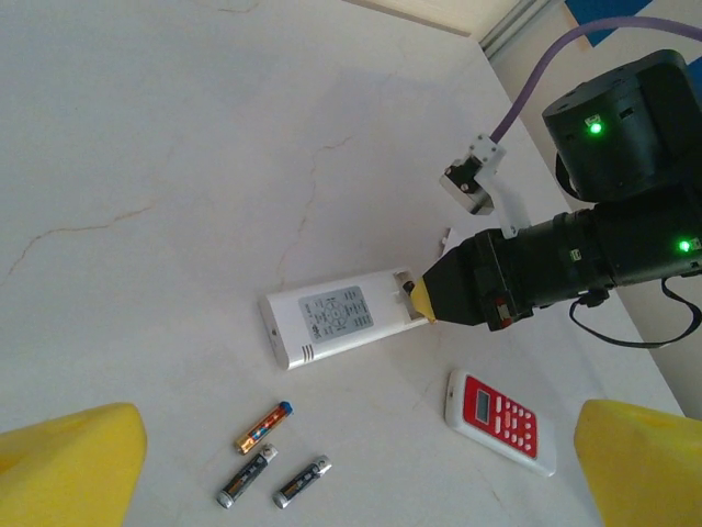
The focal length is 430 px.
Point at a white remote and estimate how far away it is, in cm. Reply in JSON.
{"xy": [335, 318], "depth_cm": 32.5}
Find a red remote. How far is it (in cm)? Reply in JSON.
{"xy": [502, 417], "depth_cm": 38.2}
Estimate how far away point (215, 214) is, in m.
0.325
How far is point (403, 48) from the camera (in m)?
0.594
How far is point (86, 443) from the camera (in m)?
0.076
